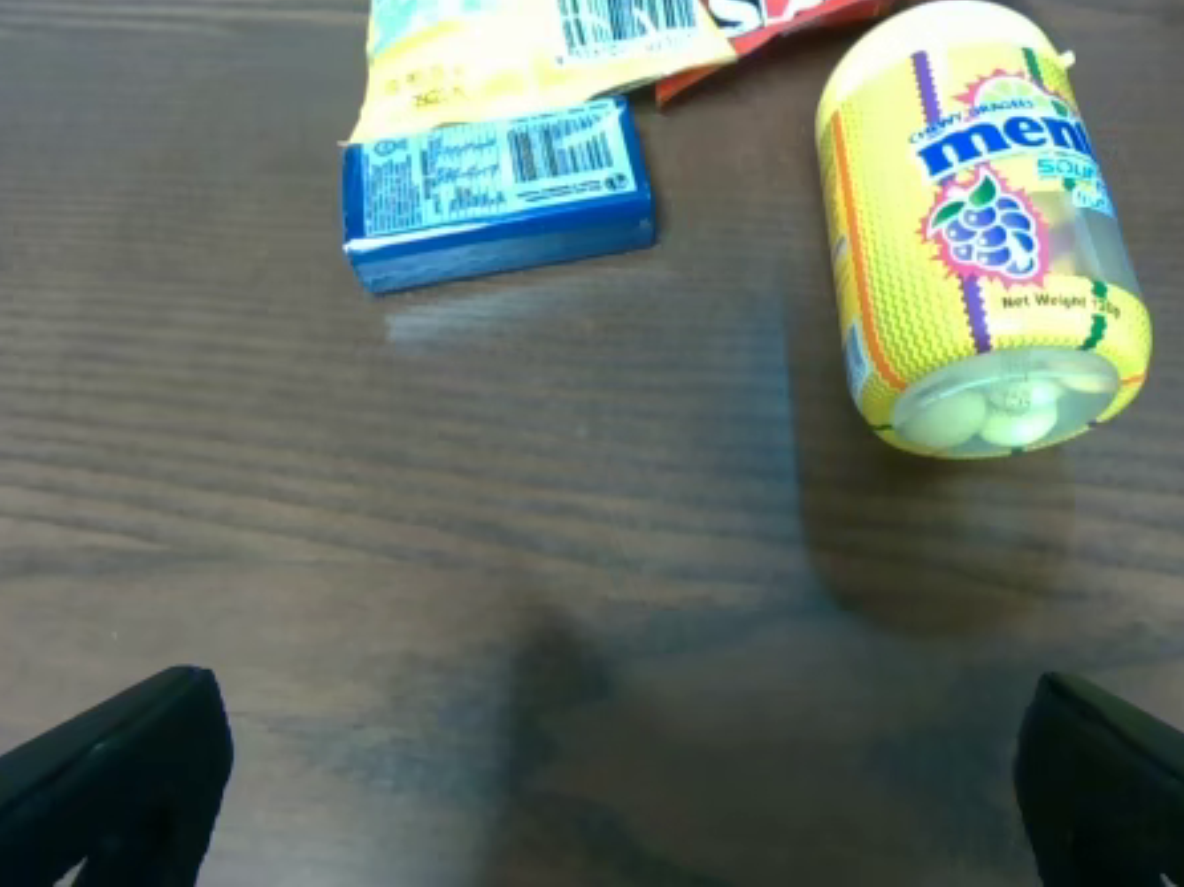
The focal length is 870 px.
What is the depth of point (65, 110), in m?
0.276
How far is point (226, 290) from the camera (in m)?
0.235
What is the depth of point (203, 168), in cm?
25.8
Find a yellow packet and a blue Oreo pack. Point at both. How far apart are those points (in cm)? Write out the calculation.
Yellow packet: pixel (529, 22), depth ~ 23.4 cm
Blue Oreo pack: pixel (497, 195), depth ~ 21.4 cm
Gap across the image ~ 5.3 cm
Depth gap = 23.4 - 21.4 = 2.0 cm
Total distance = sqrt(gap across the image**2 + depth gap**2) = sqrt(5.3**2 + 2.0**2) = 5.7 cm
